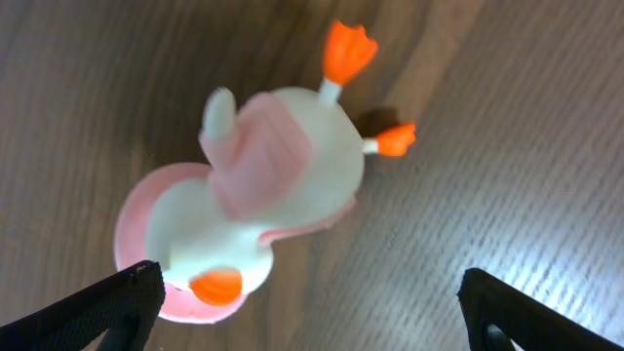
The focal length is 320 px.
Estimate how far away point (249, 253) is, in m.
0.116
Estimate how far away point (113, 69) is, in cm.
15.5
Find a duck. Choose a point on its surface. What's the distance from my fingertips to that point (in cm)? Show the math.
Where the fingertips would meet: pixel (308, 290), depth ~ 9.5 cm
Duck: pixel (207, 214), depth ~ 11.1 cm
Forward = object depth - fingertip depth = 11.1 - 9.5 = 1.6 cm
Right of the fingertips ~ -3.6 cm
Down from the fingertips ~ -2.1 cm
Straight-line distance = sqrt(forward**2 + right**2 + down**2) = sqrt(1.6**2 + (-3.6)**2 + (-2.1)**2) = 4.5 cm
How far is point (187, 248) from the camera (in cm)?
11.0
